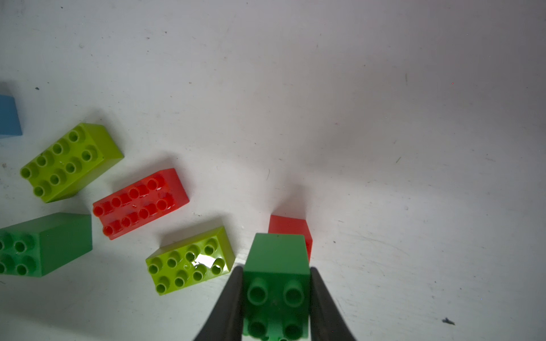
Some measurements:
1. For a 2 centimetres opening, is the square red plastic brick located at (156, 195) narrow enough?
No
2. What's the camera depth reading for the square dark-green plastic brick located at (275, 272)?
7.9 centimetres
